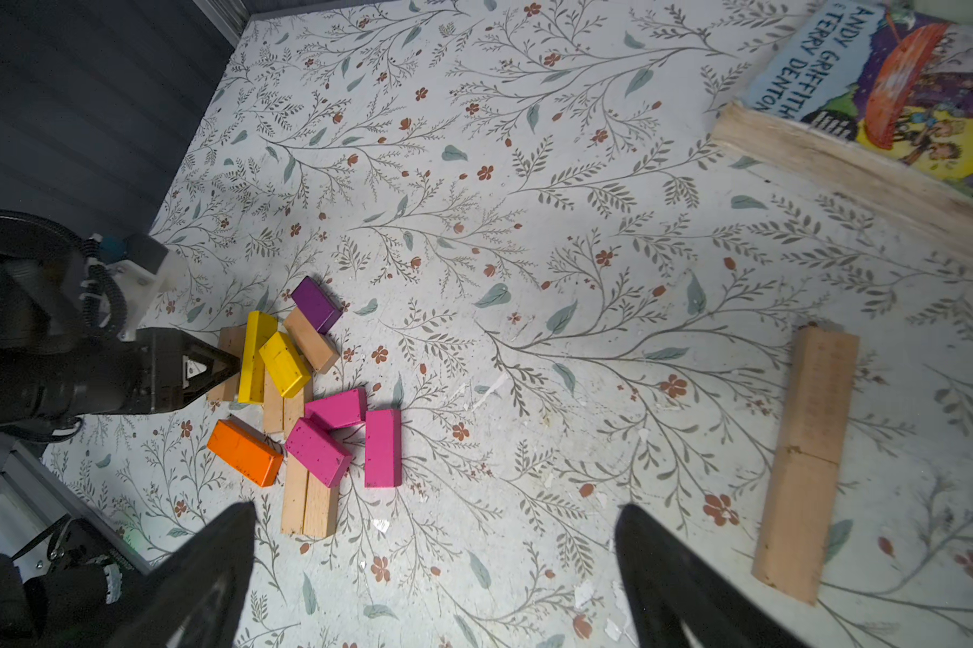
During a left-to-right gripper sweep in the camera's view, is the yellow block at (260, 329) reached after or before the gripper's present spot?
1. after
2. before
2. before
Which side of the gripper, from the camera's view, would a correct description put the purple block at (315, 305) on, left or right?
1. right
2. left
2. left
